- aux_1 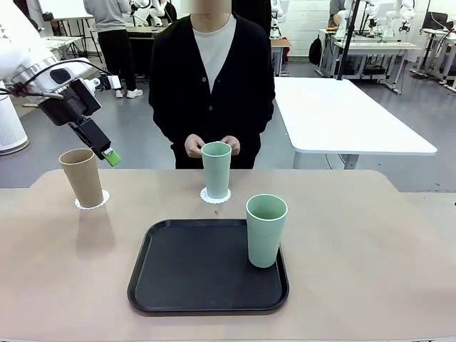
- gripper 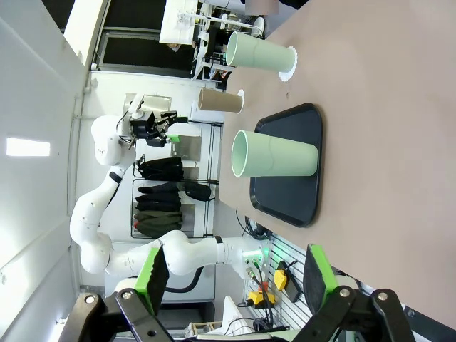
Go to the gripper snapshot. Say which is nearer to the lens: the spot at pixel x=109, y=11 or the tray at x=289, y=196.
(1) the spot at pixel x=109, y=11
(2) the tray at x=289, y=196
2
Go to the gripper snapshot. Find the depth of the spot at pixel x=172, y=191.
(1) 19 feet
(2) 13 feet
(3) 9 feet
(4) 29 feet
2
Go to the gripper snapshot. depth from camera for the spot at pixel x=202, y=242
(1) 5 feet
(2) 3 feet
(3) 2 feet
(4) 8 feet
2
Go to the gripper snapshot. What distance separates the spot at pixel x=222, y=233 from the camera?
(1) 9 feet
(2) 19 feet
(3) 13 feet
3
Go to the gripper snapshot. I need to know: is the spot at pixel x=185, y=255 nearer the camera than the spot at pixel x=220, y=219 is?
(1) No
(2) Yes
2
